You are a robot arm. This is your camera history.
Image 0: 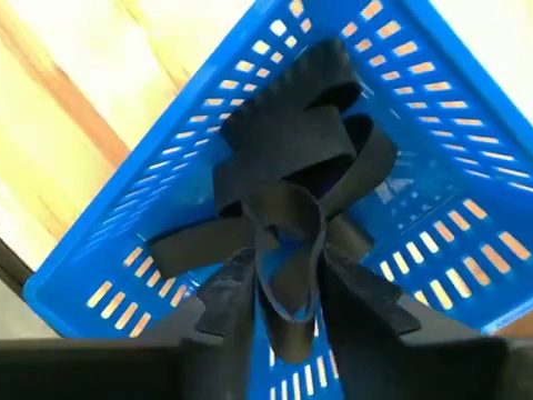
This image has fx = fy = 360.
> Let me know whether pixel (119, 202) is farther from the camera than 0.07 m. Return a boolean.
true
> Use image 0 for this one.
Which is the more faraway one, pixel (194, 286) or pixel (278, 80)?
pixel (194, 286)
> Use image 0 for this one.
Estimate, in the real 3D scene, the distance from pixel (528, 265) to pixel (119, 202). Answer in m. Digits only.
0.128
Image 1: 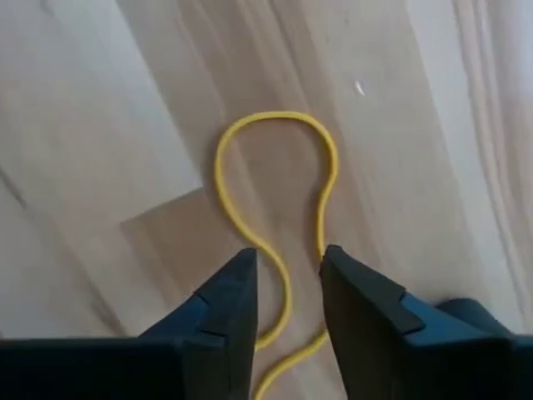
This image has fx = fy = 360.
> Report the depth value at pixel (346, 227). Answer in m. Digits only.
0.137
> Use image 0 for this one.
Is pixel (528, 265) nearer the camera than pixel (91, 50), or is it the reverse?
pixel (528, 265)
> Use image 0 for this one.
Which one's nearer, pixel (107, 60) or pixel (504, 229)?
pixel (504, 229)
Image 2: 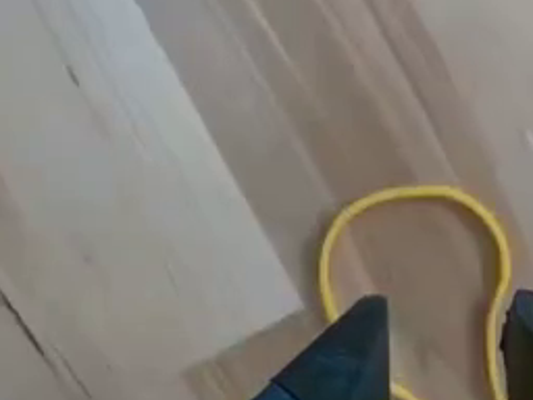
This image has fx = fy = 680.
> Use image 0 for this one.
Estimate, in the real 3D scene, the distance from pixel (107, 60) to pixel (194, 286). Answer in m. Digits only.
0.110
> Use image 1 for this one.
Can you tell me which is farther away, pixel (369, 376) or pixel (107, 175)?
pixel (107, 175)
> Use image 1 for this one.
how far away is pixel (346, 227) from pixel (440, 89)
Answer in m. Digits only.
0.061
